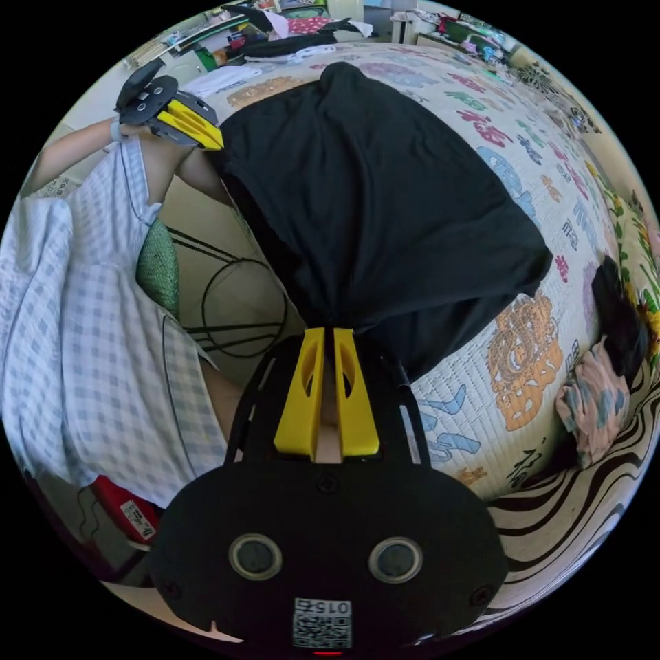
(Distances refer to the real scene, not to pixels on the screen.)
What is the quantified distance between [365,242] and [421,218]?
2.86 inches

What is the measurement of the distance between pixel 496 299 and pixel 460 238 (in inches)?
3.32

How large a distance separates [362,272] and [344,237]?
0.151 ft

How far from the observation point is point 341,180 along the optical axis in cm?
19.0

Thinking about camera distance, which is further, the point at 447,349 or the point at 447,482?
the point at 447,349

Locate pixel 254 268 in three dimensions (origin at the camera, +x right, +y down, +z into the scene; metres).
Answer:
(-0.324, -0.279, 0.747)

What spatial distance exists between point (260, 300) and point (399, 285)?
2.254ft

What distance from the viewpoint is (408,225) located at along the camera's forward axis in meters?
0.180

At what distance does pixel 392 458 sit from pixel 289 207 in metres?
0.260

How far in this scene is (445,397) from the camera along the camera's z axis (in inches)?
7.72

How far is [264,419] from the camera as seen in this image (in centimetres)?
6.7

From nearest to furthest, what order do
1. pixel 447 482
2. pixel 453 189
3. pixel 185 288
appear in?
pixel 447 482 < pixel 453 189 < pixel 185 288

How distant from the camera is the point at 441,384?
195 millimetres

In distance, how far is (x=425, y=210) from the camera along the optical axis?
17.6cm

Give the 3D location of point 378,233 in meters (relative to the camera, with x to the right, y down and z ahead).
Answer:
(0.051, -0.109, 0.186)

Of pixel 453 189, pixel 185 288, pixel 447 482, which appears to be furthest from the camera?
pixel 185 288

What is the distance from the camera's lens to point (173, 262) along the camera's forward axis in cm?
23.3

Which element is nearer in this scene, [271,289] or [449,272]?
[449,272]

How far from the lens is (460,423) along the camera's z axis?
19.7cm

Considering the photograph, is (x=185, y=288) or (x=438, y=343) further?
(x=185, y=288)

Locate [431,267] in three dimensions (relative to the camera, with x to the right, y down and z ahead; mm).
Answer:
(105, -70, 178)

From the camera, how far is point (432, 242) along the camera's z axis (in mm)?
177

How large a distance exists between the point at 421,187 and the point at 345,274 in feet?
0.479
